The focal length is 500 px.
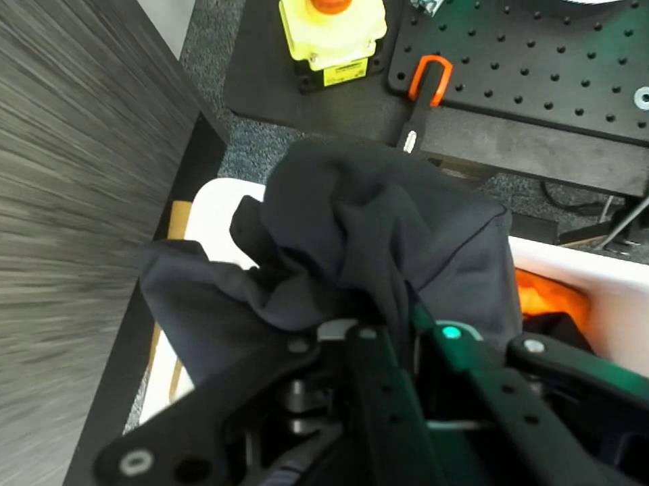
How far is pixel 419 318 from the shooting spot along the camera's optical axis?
14.5cm

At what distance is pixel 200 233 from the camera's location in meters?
0.393

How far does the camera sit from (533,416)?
9.2cm

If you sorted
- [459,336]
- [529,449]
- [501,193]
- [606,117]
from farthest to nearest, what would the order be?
[501,193]
[606,117]
[459,336]
[529,449]

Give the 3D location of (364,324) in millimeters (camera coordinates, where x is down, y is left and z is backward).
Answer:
(22, -11, -136)

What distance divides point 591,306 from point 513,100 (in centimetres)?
20.9

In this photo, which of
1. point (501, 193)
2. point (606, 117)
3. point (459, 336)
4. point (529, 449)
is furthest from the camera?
point (501, 193)

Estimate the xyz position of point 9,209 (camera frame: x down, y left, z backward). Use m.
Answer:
(-0.038, 0.352, -0.532)

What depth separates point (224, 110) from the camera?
1.268 meters

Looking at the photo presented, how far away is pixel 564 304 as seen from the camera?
0.477m

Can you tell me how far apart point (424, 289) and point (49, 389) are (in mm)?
788

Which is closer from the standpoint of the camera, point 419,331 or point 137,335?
point 419,331

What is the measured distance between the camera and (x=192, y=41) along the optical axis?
1284 mm

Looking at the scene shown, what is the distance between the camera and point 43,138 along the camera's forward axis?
550 millimetres

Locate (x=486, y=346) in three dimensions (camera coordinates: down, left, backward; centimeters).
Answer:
(2.6, -4.0, -12.6)

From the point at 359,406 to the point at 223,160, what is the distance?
4.008 ft

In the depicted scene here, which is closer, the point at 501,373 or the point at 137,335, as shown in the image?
the point at 501,373

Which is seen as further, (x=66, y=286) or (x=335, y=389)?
(x=66, y=286)

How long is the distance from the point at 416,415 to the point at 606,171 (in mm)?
428

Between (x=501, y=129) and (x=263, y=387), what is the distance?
1.323ft

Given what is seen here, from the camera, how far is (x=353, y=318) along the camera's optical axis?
0.142m

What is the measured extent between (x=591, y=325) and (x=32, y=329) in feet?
2.214

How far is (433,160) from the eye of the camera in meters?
0.483
